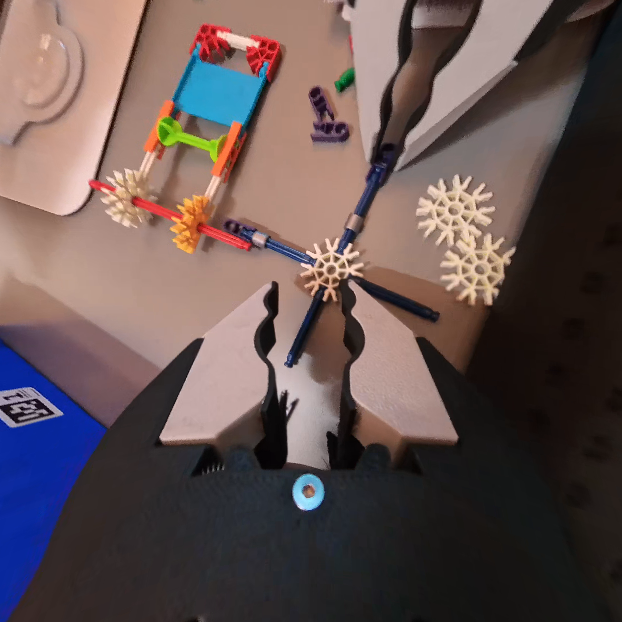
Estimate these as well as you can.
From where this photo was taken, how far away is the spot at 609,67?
~0.121 metres

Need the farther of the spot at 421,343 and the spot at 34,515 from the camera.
the spot at 34,515

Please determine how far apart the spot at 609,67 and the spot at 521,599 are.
~0.206 metres

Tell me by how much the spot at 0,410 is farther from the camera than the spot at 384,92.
~0.057 metres

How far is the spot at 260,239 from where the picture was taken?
~0.166 metres

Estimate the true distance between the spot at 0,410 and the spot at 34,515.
~0.091 metres

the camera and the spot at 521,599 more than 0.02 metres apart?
yes

